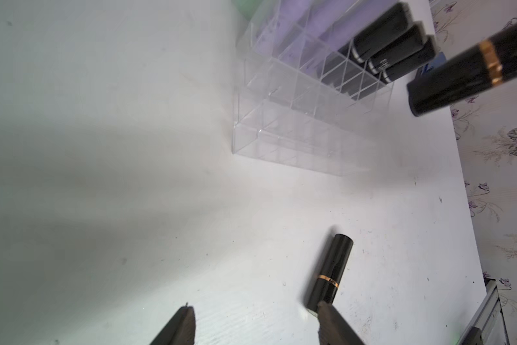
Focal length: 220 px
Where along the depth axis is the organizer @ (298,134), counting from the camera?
0.221 m.

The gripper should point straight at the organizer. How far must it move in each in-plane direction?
0.040 m to the right; 0.037 m up.

